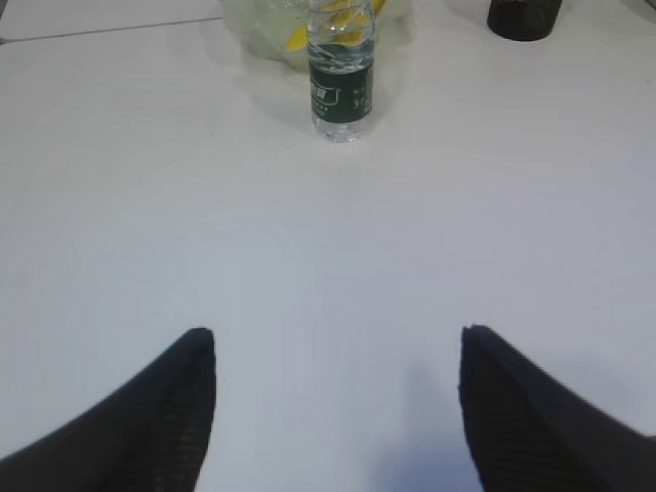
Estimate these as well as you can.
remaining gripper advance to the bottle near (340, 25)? 13.3 inches.
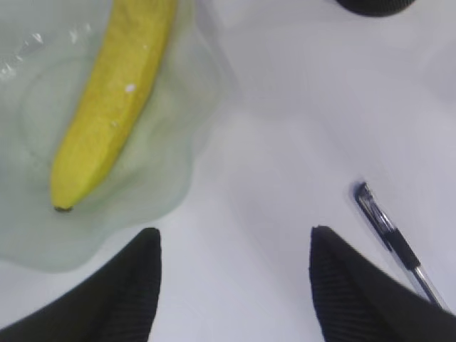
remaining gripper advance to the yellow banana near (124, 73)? 5.0 inches.
